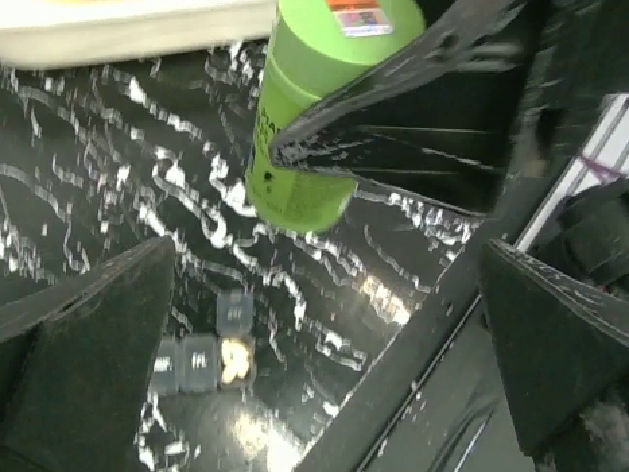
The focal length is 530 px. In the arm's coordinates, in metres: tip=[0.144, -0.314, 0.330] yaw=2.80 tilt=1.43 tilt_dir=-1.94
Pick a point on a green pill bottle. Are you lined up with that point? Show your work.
Green pill bottle: pixel (344, 18)
Going straight down, the gripper lands at: (242, 416)
Offset right in the image ≈ 0.000 m
Offset up in the image ≈ 0.070 m
Image right, in the arm's axes = (cos(yaw), sin(yaw)) = (cos(2.80), sin(2.80)) = (-0.942, 0.335)
Image up, in the arm's axes = (-sin(yaw), cos(yaw)) = (-0.335, -0.942)
Move = offset right × image right + offset up × image up = 0.000 × (-0.942, 0.335) + 0.070 × (-0.335, -0.942) = (-0.023, -0.066) m
New position = tip + move = (0.144, -0.314) + (-0.023, -0.066) = (0.121, -0.380) m
Length of the move = √((-0.023)² + (-0.066)²) = 0.070 m
Lined up (within 0.02 m)? 0.070 ≥ 0.02, so no
